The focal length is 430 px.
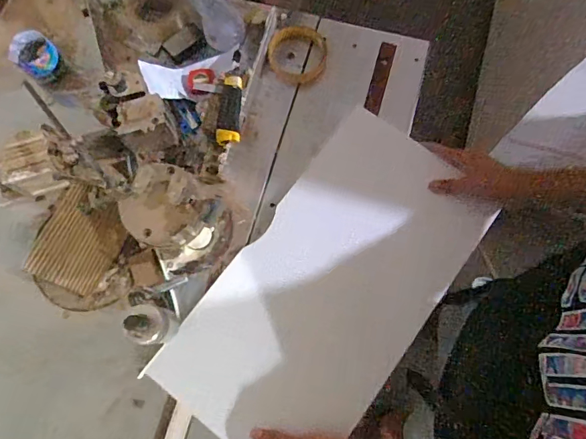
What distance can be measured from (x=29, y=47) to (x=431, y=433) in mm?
925

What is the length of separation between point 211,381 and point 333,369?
0.188m

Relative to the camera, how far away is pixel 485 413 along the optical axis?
0.615 meters

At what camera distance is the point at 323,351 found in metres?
0.678

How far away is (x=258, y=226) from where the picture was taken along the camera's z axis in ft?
2.411

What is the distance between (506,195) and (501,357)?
24.3 cm

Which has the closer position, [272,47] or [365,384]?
[365,384]

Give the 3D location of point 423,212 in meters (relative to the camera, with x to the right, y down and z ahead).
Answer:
(0.217, -0.012, 0.713)

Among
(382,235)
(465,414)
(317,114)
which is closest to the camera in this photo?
(465,414)

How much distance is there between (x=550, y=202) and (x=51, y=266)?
2.596 feet

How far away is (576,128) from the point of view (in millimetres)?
1041

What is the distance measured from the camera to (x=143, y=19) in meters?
0.846

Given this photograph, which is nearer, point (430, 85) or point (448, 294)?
point (448, 294)

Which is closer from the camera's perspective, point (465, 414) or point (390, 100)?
point (465, 414)

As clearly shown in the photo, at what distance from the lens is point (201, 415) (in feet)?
2.066

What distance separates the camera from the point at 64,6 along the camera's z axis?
878mm

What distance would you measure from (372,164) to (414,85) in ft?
0.657

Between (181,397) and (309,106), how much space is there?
53.4 centimetres

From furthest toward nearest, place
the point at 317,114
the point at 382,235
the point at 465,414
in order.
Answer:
the point at 317,114 > the point at 382,235 > the point at 465,414

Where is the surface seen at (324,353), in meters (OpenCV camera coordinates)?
(0.050, 0.212, 0.679)

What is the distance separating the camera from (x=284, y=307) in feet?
2.240

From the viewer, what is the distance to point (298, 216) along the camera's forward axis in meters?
0.688

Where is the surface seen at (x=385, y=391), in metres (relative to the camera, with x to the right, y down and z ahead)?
(0.139, 0.259, 0.645)
